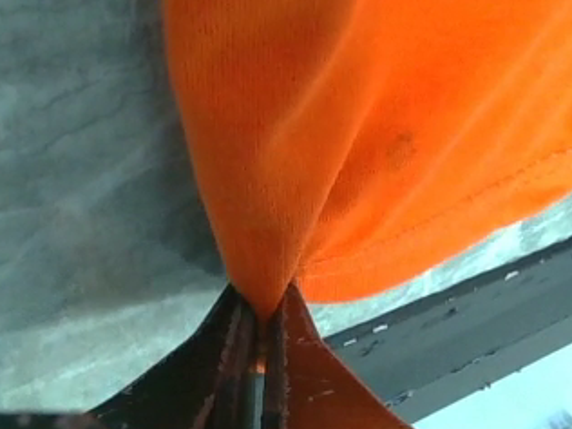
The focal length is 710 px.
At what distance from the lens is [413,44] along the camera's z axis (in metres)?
0.12

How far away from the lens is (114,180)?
0.364 feet

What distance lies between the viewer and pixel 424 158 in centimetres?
13.9

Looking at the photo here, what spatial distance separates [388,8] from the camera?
10.6cm

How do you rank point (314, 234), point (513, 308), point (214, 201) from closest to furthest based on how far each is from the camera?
point (214, 201), point (314, 234), point (513, 308)

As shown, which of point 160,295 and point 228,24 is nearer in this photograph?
point 228,24

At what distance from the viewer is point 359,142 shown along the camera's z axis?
0.420ft

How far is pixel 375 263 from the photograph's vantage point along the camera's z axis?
0.17 metres

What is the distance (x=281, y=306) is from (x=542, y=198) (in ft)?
0.31

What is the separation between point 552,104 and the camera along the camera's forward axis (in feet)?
0.51

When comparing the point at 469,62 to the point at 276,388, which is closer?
the point at 276,388

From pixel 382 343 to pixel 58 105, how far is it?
0.515 ft

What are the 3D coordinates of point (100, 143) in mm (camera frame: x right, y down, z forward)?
(-27, -10, 103)

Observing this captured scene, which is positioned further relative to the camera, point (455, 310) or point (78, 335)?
point (455, 310)

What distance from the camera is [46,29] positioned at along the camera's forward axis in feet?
0.28

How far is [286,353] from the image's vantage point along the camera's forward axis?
10.1 cm

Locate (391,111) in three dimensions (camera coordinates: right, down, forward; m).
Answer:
(0.019, -0.018, 0.126)

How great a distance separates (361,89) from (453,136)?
3.3 cm

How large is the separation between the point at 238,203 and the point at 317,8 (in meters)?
0.04

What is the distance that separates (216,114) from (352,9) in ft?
0.08

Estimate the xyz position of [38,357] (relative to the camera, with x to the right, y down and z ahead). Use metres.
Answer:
(-0.049, 0.028, 0.141)

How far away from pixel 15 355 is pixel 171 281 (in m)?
0.03

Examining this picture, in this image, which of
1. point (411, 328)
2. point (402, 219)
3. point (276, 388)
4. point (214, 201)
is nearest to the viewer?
point (276, 388)
